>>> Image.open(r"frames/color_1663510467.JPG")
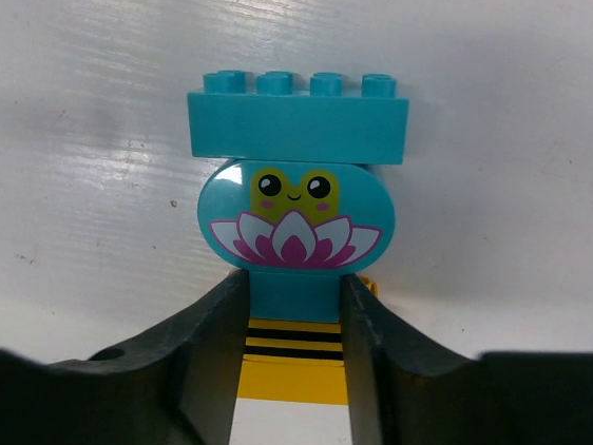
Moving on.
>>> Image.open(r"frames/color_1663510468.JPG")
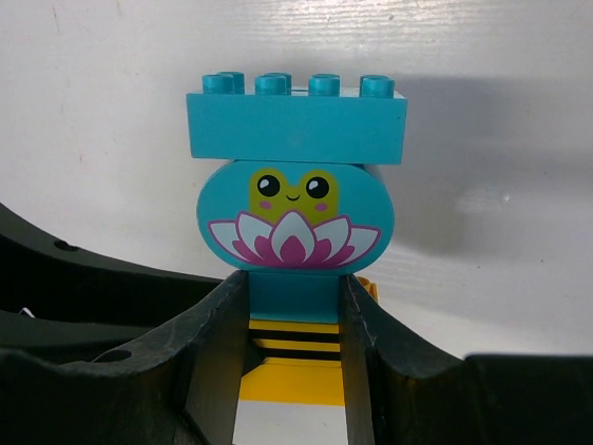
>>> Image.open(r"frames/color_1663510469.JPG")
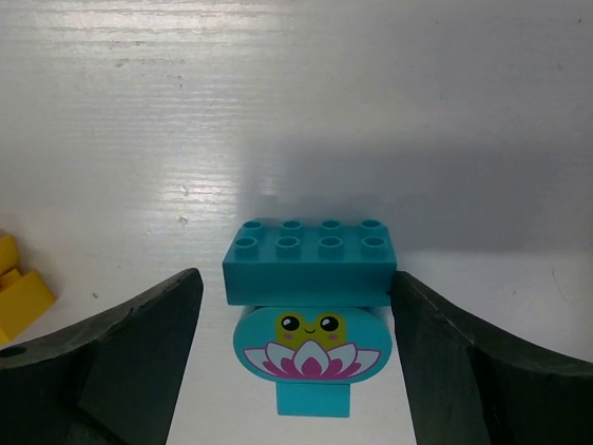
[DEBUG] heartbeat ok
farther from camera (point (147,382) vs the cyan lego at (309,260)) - the cyan lego at (309,260)
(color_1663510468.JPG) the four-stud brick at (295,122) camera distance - 4.7 inches
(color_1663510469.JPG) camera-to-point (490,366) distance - 2.7 inches
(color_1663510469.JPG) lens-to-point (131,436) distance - 3.7 inches
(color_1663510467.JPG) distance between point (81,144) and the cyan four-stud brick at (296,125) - 3.7 inches
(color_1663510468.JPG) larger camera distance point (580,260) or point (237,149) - point (580,260)
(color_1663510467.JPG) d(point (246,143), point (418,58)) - 2.6 inches
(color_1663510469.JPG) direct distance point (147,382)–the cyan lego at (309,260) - 2.7 inches
